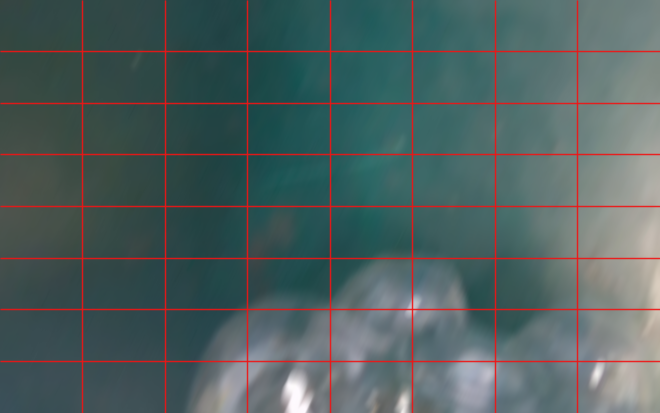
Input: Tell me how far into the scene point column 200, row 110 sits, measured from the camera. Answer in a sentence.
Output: Point column 200, row 110 sits 9.3 centimeters from the camera.
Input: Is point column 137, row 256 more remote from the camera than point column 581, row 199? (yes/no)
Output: Yes.
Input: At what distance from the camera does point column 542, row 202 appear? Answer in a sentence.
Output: From where the picture was taken, point column 542, row 202 is about 8.2 centimeters away.
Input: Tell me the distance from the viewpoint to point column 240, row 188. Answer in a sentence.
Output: From where the picture was taken, point column 240, row 188 is about 9.4 centimeters away.
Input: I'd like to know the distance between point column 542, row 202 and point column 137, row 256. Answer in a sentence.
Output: The distance from point column 542, row 202 to point column 137, row 256 is 7.0 centimeters.
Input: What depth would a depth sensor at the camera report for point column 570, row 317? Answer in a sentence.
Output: In this image, the depth of point column 570, row 317 is roughly 8.3 centimeters.
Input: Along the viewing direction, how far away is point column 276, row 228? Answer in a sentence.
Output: From the viewpoint of this photo, point column 276, row 228 is 9.4 centimeters away.
